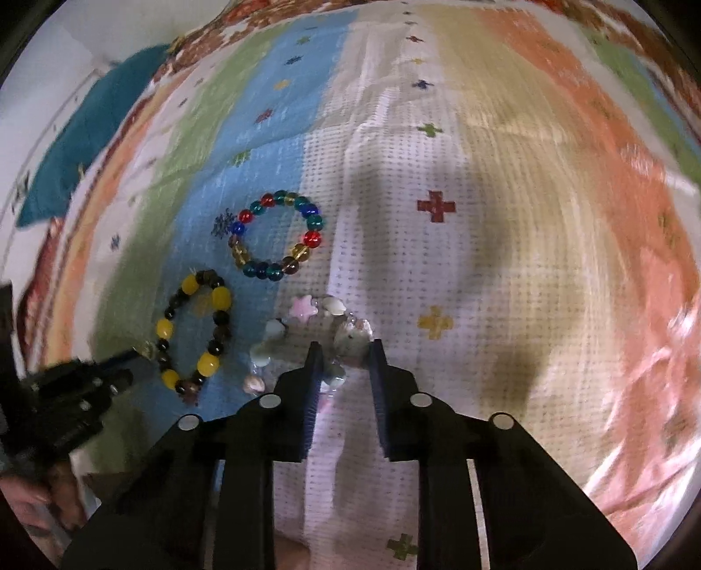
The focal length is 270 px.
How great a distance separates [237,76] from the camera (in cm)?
25.7

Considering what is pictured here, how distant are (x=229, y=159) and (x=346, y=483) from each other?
24.1 cm

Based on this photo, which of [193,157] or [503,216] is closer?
[503,216]

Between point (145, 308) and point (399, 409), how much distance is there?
0.683 feet

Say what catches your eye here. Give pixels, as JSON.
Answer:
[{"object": "pale shell-and-star bracelet", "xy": [307, 342]}]

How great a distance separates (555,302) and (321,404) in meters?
0.12

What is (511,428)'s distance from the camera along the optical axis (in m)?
0.06

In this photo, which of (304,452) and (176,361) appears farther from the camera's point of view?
(176,361)

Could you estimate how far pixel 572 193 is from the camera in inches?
4.27

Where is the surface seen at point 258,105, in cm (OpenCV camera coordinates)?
(-9.0, -17.9, 21.2)

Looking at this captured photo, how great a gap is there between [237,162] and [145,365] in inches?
6.85

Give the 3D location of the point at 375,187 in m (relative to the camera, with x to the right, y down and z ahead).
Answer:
(0.014, -0.055, 0.141)

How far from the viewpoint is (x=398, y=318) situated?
119 mm

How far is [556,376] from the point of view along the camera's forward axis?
0.300ft

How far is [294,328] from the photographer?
131mm

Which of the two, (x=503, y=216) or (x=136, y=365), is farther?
(x=136, y=365)

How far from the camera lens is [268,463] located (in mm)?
54

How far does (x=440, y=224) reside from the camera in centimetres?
12.5
